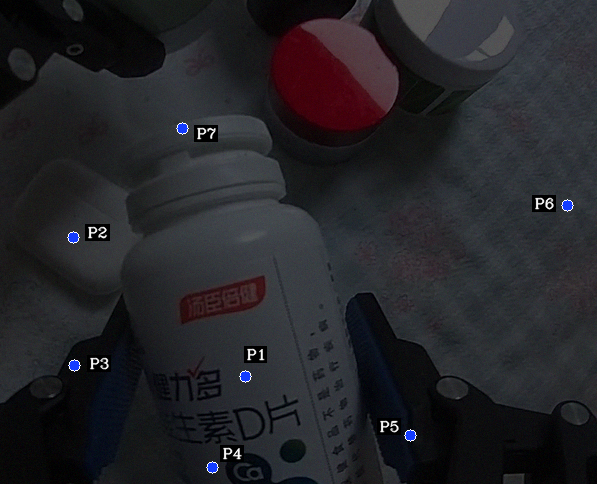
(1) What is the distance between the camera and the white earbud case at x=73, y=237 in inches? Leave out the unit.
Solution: 6.1
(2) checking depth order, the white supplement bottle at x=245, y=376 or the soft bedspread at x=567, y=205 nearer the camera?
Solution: white supplement bottle
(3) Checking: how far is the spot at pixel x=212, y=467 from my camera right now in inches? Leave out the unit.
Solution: 3.2
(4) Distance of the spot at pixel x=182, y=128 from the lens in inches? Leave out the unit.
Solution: 3.6
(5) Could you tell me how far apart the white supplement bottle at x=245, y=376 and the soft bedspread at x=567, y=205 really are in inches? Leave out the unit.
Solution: 8.5
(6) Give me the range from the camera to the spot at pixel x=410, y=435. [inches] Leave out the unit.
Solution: 2.9
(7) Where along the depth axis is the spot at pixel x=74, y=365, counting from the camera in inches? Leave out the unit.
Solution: 3.3
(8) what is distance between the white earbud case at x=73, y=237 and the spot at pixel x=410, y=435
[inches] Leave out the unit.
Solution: 5.5
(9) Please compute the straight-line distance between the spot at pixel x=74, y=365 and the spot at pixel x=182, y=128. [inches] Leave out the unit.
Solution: 2.3
